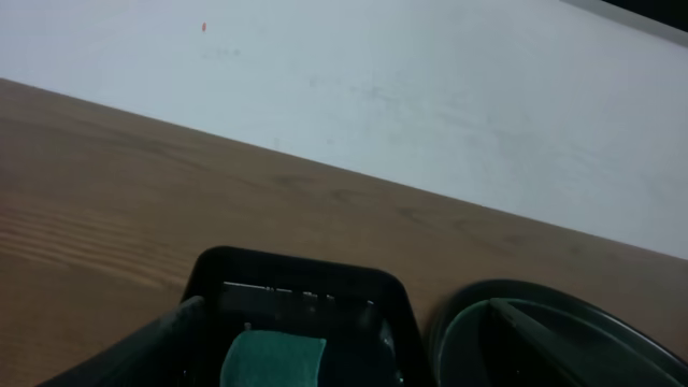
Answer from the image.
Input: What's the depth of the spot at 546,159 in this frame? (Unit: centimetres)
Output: The camera is 62.7 centimetres from the spot at 546,159.
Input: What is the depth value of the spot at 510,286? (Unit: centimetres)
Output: Its depth is about 42.4 centimetres.
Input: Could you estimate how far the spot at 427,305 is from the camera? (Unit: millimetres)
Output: Somewhere near 378 millimetres.
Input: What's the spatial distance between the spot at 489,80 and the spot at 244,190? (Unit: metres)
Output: Straight line: 0.419 metres.
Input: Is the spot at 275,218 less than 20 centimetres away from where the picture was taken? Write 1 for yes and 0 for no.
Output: 0
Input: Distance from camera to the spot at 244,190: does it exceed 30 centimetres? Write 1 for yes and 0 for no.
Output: 1
